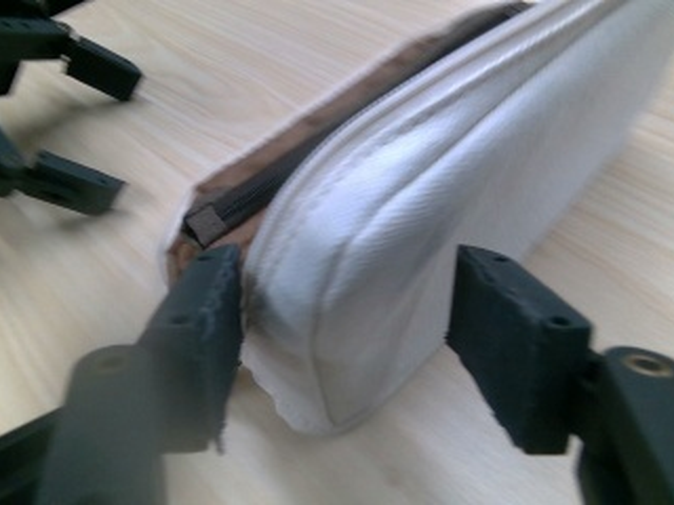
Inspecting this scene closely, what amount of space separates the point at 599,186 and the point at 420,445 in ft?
0.477

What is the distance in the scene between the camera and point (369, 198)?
0.087 metres

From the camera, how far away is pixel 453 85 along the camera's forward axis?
0.101 meters

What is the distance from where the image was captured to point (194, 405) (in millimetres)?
71

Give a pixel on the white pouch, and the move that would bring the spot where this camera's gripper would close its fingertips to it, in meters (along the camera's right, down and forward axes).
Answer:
[449,179], offset (0.021, -0.021, -0.018)

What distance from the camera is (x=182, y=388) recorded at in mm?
70

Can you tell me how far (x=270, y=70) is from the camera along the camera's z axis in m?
0.292

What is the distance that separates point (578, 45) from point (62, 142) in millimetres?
263

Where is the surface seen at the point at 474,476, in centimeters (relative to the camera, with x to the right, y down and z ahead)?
(4.3, 7.1, 14.7)

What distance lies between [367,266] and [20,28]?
0.239 meters

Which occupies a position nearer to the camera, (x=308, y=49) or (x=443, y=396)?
(x=443, y=396)

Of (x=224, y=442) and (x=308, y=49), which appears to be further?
(x=308, y=49)

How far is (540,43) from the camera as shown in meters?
0.101

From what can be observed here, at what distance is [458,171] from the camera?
0.094m

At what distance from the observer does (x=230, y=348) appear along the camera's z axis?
8.6 cm

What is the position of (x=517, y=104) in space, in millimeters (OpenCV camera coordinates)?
(43, -36, 113)

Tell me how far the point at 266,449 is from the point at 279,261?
9.1 centimetres
